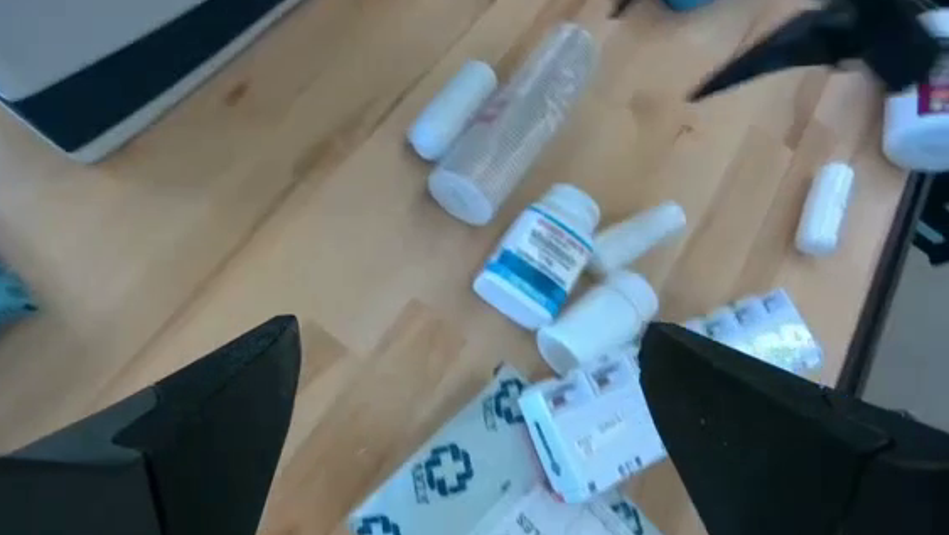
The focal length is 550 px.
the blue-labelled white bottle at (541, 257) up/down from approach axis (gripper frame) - down: 63 mm
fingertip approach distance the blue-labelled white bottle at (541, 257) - 208 mm
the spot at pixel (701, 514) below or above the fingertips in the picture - below
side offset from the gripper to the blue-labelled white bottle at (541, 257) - right: 61 mm
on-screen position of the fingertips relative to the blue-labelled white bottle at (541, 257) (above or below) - below
